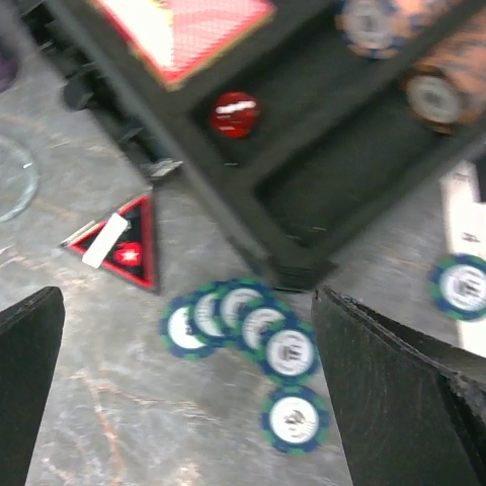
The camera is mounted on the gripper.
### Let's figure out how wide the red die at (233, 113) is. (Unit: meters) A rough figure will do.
0.02 meters

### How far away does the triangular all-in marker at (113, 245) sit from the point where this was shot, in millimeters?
276 millimeters

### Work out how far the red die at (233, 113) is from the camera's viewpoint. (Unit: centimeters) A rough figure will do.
23 centimeters

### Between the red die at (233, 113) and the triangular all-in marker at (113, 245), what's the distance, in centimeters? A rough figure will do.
11 centimeters

